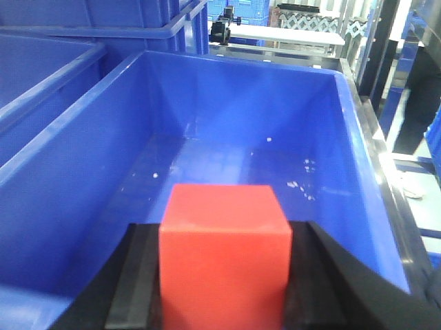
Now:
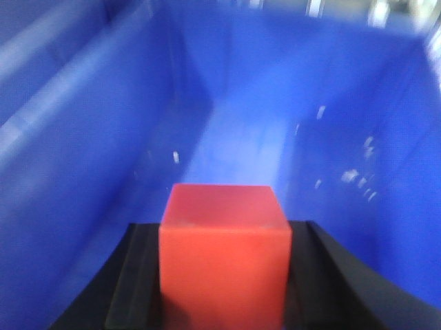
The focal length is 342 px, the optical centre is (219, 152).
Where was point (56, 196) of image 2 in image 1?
[66, 189]
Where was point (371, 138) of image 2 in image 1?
[308, 160]
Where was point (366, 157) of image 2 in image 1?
[304, 173]
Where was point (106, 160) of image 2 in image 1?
[100, 171]
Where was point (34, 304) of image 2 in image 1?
[44, 274]
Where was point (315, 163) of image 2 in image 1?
[265, 177]
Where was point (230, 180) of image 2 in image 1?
hidden
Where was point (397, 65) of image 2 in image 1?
[319, 101]
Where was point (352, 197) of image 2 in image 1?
[294, 200]
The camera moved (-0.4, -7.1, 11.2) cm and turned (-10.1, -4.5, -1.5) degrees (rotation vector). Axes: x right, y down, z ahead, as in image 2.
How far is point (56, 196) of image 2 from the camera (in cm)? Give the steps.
In image 1: (66, 189)
Lens distortion: small
Without the rotation = (66, 189) rotated by (10.1, 4.5, 1.5) degrees = (97, 125)
Parallax in y = 125 - 196 = -71 px
Pixels from centre = 125 - 152 = -27 px
Depth = (focal length * move down - pixels from centre * move ahead) / parallax = (342 * (-7.1) - (-27) * 11.2) / (-71) = (-2428.2 - (-302.4)) / (-71) = -2125.8 / (-71) = 29.9 cm
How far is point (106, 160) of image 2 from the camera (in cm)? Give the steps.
In image 1: (100, 171)
Lens distortion: small
Without the rotation = (100, 171) rotated by (10.1, 4.5, 1.5) degrees = (129, 108)
Parallax in y = 108 - 160 = -52 px
Pixels from centre = 108 - 152 = -44 px
Depth = (focal length * move down - pixels from centre * move ahead) / parallax = (342 * (-7.1) - (-44) * 11.2) / (-52) = (-2428.2 - (-492.8)) / (-52) = -1935.4 / (-52) = 37.2 cm
